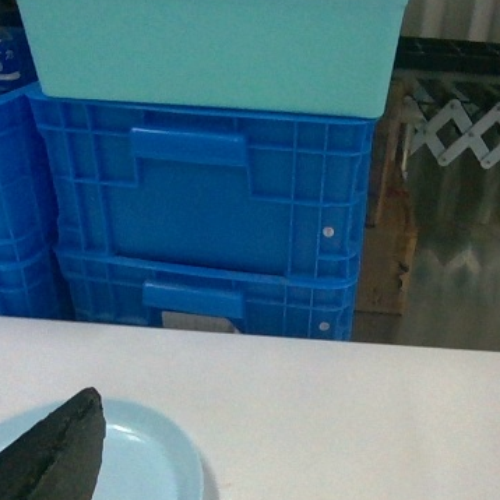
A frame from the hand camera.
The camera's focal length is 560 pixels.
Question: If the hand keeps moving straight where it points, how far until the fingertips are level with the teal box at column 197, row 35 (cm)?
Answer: Estimated 40.9 centimetres.

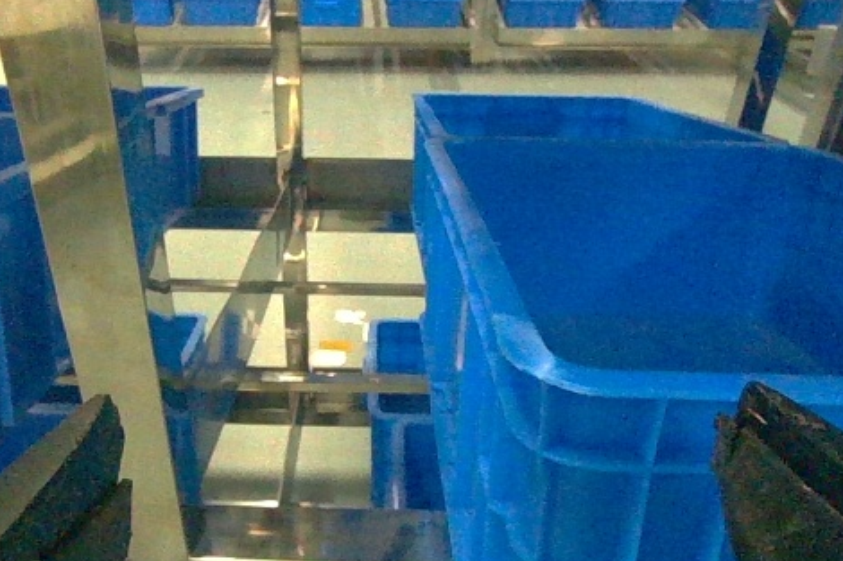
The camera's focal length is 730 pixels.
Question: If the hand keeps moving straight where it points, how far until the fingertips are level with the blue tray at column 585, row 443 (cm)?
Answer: Estimated 9.1 centimetres.

